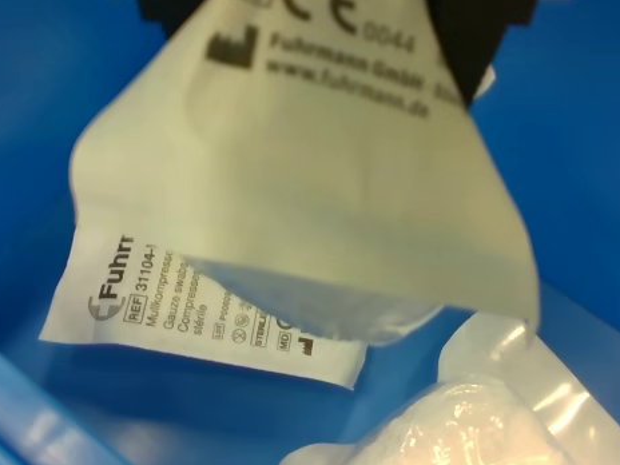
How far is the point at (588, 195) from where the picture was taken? Maybe 0.215 metres.
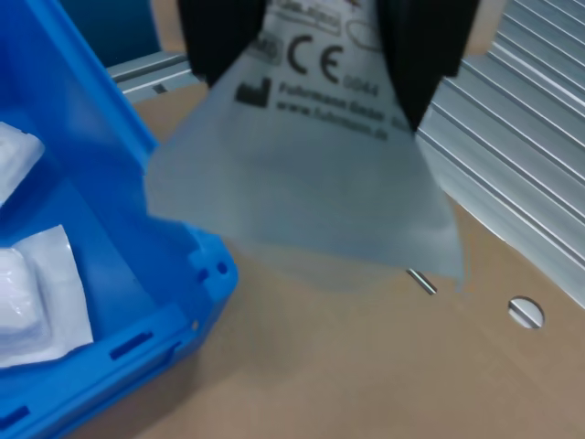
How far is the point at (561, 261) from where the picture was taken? Maybe 0.419 metres.
